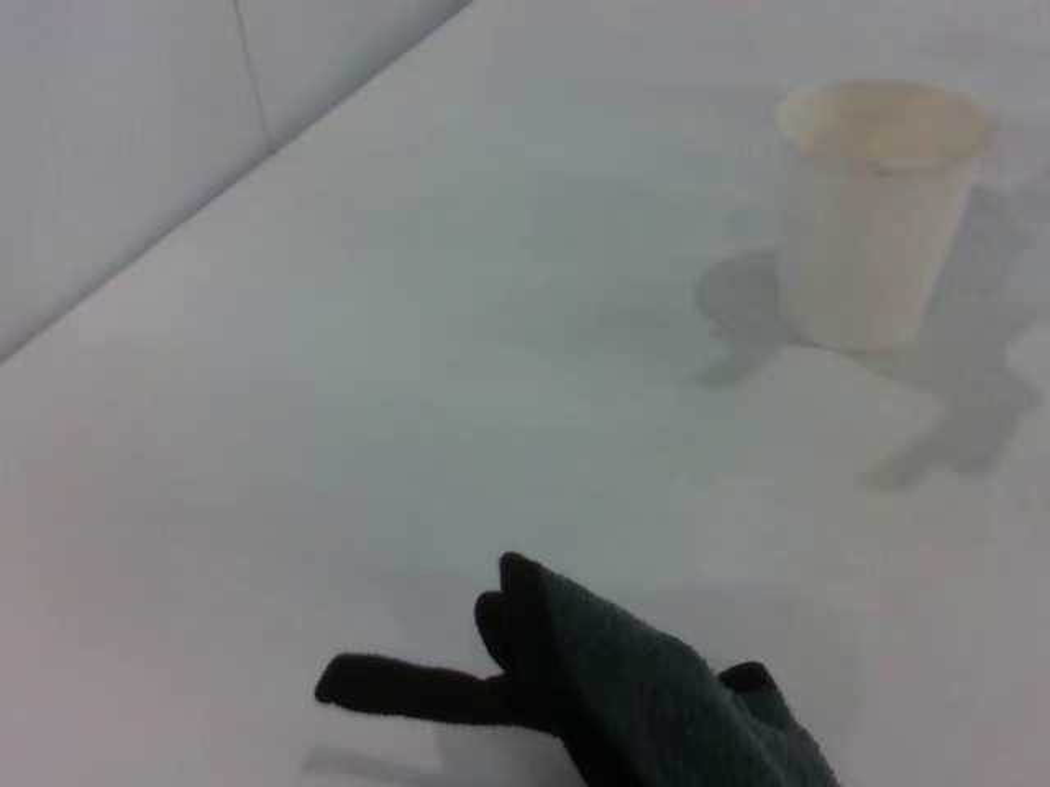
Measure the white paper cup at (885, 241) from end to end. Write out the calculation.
Real size ~ 9.7 cm
Opposite edges: (885, 81), (885, 346)
Apparent size = 346 - 81 = 265 px
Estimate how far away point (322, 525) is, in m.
0.319
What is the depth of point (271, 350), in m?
0.399
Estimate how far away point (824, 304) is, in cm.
36.9
